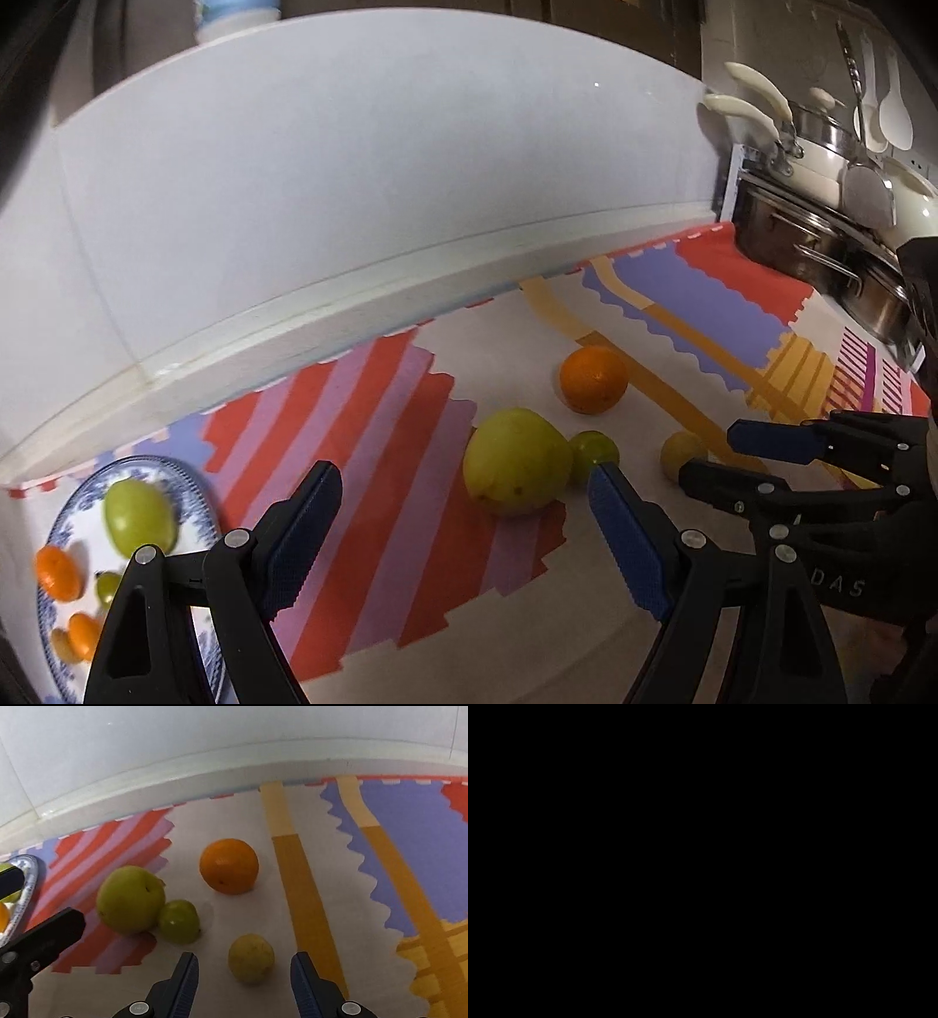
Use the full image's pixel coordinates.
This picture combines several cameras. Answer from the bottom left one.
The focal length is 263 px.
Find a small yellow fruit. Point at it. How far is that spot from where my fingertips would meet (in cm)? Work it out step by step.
Where the fingertips would meet: pixel (246, 960), depth ≈ 12.9 cm
Small yellow fruit: pixel (251, 957), depth ≈ 13.9 cm
Ahead = object depth - fingertip depth = 13.9 - 12.9 = 1.0 cm
Right of the fingertips ≈ 0.3 cm
Down from the fingertips ≈ 0.1 cm
Total distance = sqrt(ahead^2 + right^2 + down^2) = sqrt(1.0^2 + 0.3^2 + 0.1^2) = 1.0 cm
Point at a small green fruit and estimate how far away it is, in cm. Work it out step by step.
Location: (179, 921)
Edge pixels: (176, 899), (181, 945)
Apparent size = sqrt((181 - 176)^2 + (945 - 899)^2) = 46 px
Real size ≈ 3.1 cm
Distance from the camera = focal length * real size / apparent size = 263 * 3.1 / 46 = 17.7 cm
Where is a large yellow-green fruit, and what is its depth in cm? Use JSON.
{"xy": [131, 899], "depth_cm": 15.8}
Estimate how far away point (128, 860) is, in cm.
24.3
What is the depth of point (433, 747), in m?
0.240
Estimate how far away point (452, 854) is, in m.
0.193
